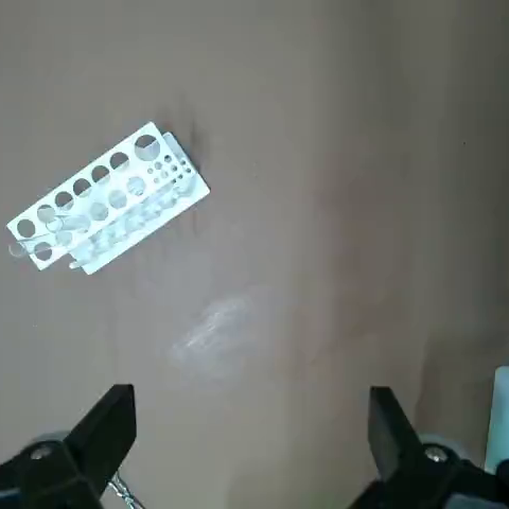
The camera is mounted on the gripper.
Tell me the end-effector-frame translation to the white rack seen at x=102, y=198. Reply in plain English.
Seen from the gripper's frame, the fingertips reach the white rack seen at x=102, y=198 by moving 20.6 cm to the left, 8.1 cm up and 34.5 cm forward.
